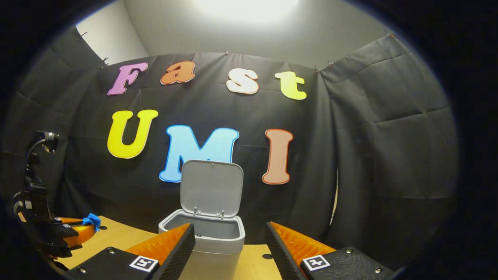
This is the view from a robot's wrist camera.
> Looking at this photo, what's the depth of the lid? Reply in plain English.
Maybe 0.472m.
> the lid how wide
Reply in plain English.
That'd be about 0.201m.
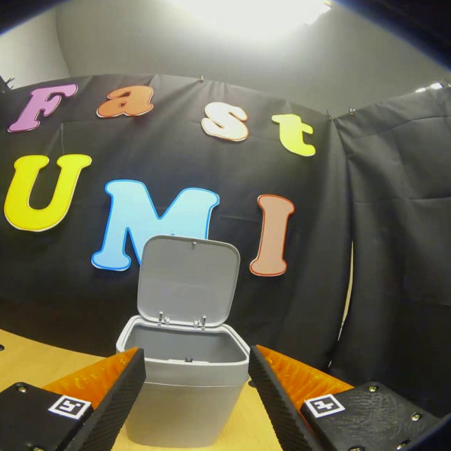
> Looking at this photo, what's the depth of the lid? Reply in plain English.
Maybe 0.447m.
